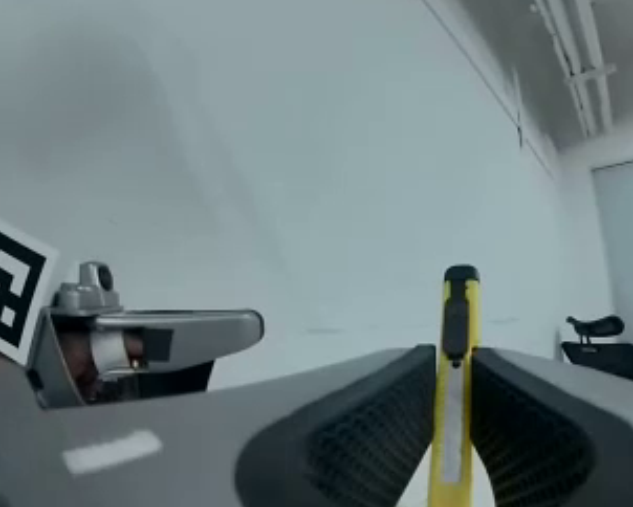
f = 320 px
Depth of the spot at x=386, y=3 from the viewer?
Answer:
748 millimeters
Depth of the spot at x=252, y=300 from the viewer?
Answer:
489 millimeters
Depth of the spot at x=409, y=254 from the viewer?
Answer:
716 millimeters
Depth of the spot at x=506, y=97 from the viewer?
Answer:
1332 millimeters
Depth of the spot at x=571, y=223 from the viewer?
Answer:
2062 millimeters
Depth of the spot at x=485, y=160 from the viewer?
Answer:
1065 millimeters
